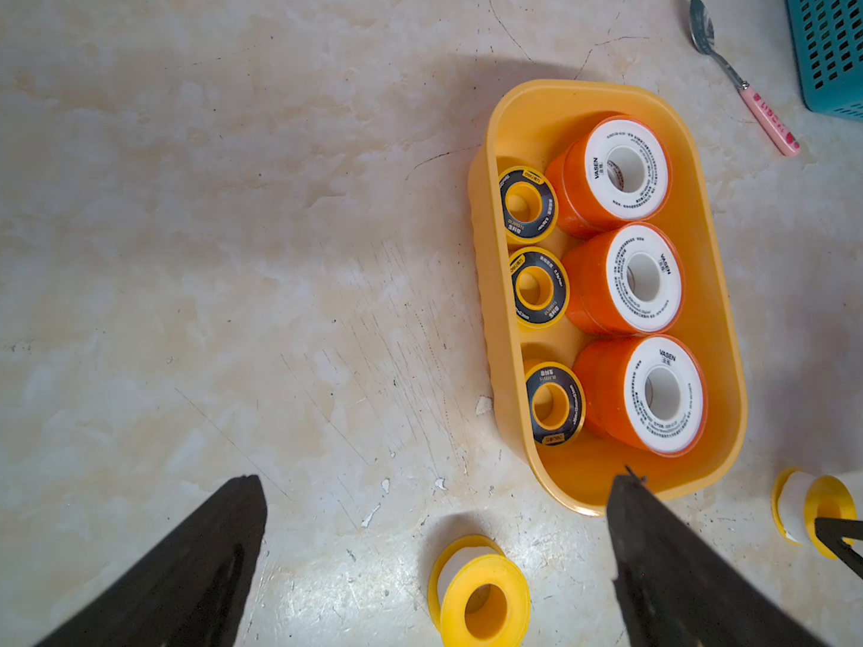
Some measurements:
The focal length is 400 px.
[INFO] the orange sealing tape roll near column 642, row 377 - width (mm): 76
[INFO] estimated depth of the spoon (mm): 377
